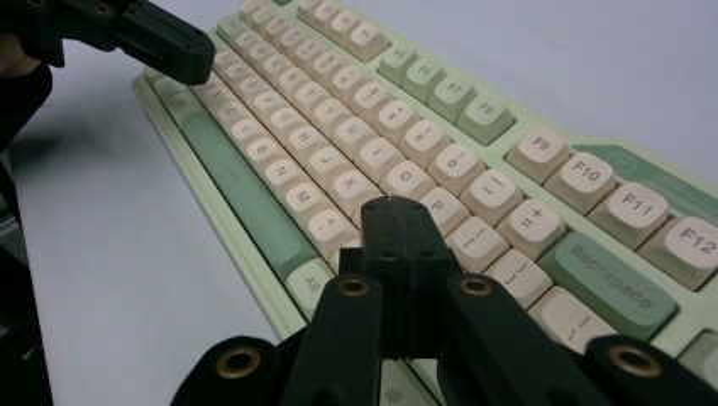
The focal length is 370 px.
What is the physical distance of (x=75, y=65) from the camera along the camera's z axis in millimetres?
313

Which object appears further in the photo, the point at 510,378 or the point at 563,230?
the point at 563,230

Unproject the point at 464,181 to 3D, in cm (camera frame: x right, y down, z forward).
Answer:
(4.2, -0.8, 14.6)

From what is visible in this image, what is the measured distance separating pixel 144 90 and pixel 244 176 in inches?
4.69

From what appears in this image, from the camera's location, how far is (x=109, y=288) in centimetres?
18.4

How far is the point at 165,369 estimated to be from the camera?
0.157 meters

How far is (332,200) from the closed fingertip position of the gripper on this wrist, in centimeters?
5.4

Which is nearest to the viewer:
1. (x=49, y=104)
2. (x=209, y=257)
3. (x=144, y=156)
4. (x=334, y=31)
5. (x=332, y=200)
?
(x=332, y=200)

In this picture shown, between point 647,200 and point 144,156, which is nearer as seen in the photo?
point 647,200

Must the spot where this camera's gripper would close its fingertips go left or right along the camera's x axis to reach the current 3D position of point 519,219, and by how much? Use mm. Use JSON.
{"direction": "right", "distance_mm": 49}

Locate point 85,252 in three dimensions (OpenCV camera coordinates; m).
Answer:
(-0.149, 0.027, 0.199)

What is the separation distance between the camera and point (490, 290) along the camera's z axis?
0.222 ft

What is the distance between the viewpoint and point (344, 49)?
0.213 m

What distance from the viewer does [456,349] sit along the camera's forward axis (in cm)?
6.6

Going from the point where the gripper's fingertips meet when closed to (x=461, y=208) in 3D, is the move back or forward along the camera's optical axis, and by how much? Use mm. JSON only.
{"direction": "forward", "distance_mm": 29}

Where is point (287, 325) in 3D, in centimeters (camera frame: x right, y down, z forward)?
(-2.6, 4.5, 13.6)

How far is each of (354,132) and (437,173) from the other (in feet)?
0.147

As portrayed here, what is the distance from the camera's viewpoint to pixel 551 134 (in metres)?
0.143

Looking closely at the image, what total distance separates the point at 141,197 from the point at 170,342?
95 mm

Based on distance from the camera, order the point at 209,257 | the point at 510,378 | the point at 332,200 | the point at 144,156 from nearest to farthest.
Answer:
1. the point at 510,378
2. the point at 332,200
3. the point at 209,257
4. the point at 144,156

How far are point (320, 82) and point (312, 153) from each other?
0.050 meters

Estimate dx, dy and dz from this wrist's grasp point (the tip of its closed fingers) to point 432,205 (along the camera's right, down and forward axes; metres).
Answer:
(0.020, -0.005, 0.032)

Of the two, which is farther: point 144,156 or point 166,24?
point 144,156

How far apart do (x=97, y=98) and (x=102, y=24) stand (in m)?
0.142

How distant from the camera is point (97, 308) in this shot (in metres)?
0.179

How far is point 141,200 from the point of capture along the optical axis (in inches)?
8.41

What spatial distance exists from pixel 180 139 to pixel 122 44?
5.1 cm
